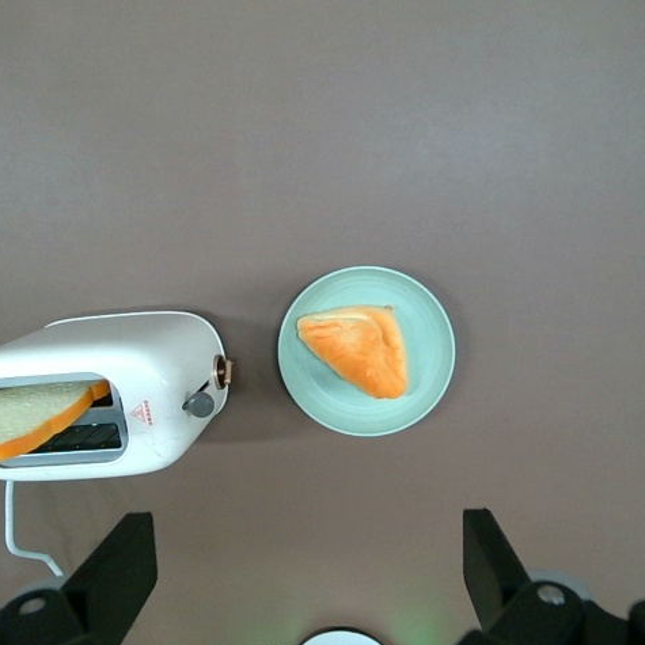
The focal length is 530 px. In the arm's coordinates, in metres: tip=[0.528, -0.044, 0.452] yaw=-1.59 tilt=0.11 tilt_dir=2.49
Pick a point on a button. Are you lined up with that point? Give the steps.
Button: at (198, 403)
Spot straight below the gripper: (366, 287)
Gap right in the image: about -0.149 m
Gap up in the image: about -0.085 m
Image right, in the arm's axes = (cos(yaw), sin(yaw)) = (cos(-1.59), sin(-1.59)) = (-0.019, -1.000)
Image up, in the arm's axes = (-sin(yaw), cos(yaw)) = (1.000, -0.019)
Move = gap right * image right + gap up * image up = -0.149 * (-0.019, -1.000) + (-0.085) * (1.000, -0.019) = (-0.082, 0.151) m
New position = tip + move = (0.528, -0.044) + (-0.082, 0.151) = (0.446, 0.107) m
Distance to move = sqrt((-0.082)^2 + 0.151^2) = 0.172 m
Lined up (within 0.02 m)? 0.172 >= 0.02, so no
